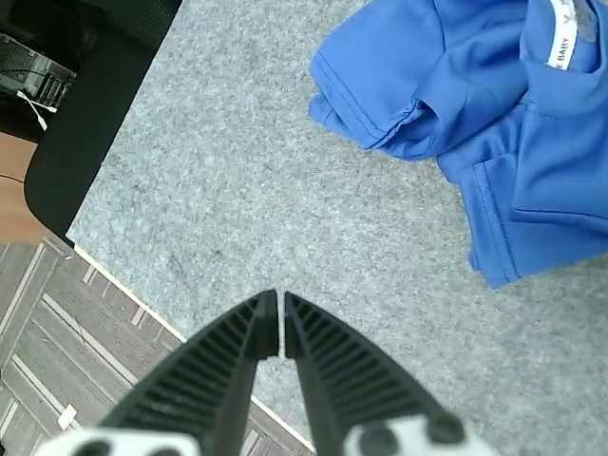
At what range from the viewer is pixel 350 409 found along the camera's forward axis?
0.09 metres

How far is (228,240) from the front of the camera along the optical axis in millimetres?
354

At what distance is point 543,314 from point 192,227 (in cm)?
27.0

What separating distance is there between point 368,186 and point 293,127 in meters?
0.08

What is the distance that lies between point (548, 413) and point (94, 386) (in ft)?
4.27

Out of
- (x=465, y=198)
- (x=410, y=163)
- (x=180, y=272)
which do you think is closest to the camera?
(x=465, y=198)

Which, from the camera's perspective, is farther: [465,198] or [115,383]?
[115,383]

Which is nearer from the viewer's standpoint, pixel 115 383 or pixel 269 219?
pixel 269 219

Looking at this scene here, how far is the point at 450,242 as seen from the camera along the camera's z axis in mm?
289

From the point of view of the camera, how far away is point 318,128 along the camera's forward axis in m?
0.33

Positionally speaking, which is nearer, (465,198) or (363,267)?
(465,198)

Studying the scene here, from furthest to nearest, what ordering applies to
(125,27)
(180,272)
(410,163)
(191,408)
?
(125,27) → (180,272) → (410,163) → (191,408)

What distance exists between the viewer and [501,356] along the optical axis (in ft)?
0.89

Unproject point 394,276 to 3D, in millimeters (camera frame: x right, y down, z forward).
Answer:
(65, 34, 301)

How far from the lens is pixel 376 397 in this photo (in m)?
0.09

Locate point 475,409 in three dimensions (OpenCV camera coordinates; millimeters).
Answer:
(110, 115, 274)

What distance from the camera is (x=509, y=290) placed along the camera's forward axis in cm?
27.3

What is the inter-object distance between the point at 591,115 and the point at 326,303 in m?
0.20

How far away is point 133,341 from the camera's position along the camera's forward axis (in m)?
1.22

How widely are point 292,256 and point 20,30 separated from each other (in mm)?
1817

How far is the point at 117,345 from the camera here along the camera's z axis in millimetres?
1242

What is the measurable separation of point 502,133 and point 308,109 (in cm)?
13.5

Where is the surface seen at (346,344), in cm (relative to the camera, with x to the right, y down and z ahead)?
(1.1, 2.8, 10.4)
